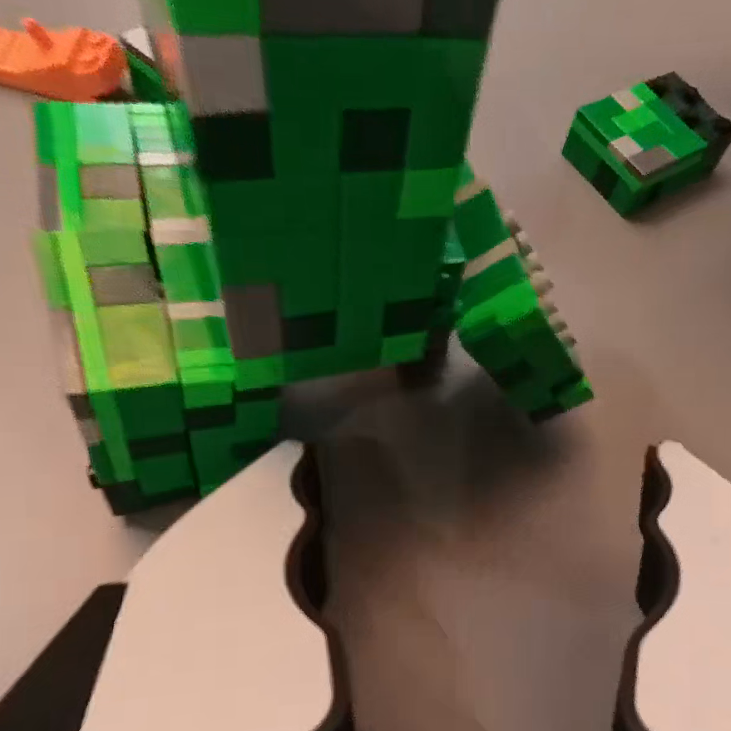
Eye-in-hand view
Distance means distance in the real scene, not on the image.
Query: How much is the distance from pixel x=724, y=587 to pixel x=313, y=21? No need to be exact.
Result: 8 centimeters.
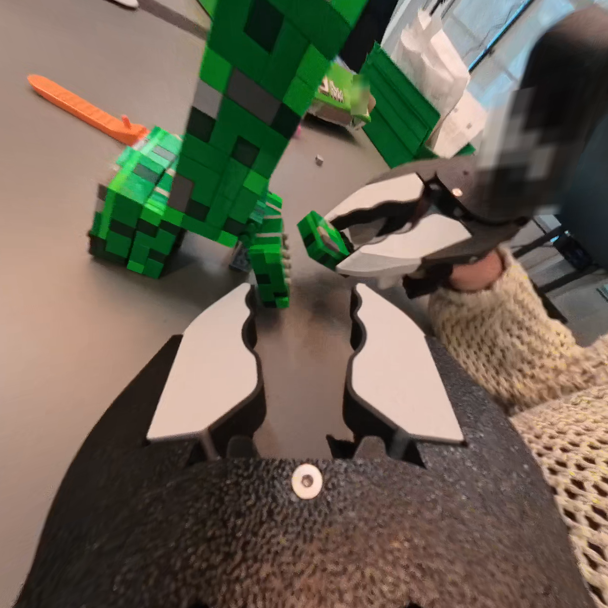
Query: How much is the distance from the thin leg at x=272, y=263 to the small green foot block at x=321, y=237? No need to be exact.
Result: 5 centimeters.
